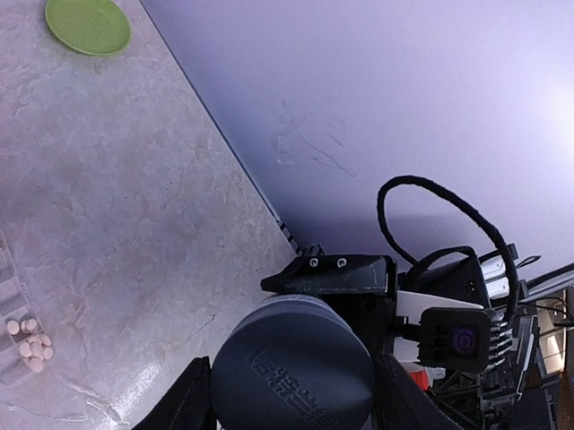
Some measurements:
Q1. Point (x=387, y=66) is how far from the camera?
A1. Approximately 47.5 cm.

Q2. From the camera, how far is point (x=464, y=128)?
A2. Approximately 47.7 cm.

Q3. Which is the more faraway one, point (x=230, y=329) or point (x=224, y=358)?
A3. Point (x=230, y=329).

Q4. how far away is point (x=88, y=20) from the camera in this shot
A4. Approximately 34.2 cm.

Q5. In this photo, does point (x=437, y=222) lie less than 25 cm from the point the shot was taken from?
A5. Nope.

Q6. Camera distance of point (x=68, y=417)?
A6. Approximately 19.4 cm.

